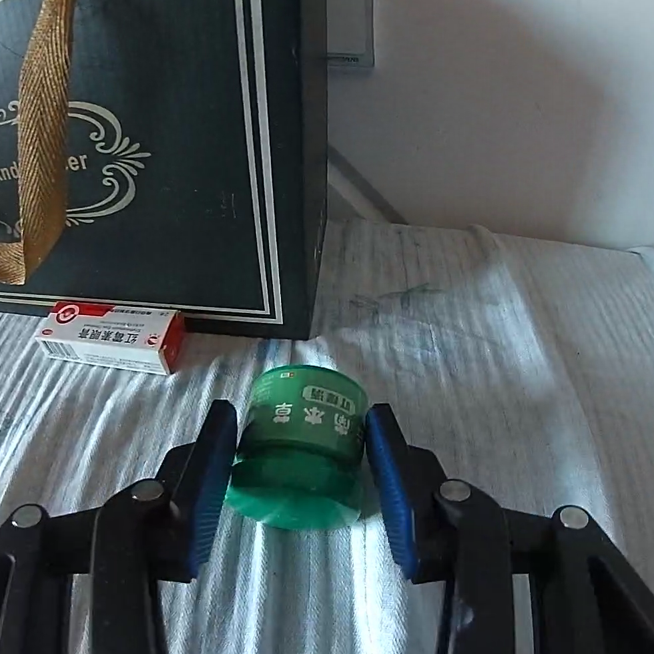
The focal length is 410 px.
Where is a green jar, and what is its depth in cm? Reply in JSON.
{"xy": [296, 473], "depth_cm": 10.4}
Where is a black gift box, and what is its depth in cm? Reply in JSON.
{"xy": [199, 84], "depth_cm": 11.0}
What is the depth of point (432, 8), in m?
0.176
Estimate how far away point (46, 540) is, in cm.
6.2
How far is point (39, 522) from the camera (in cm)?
6.5
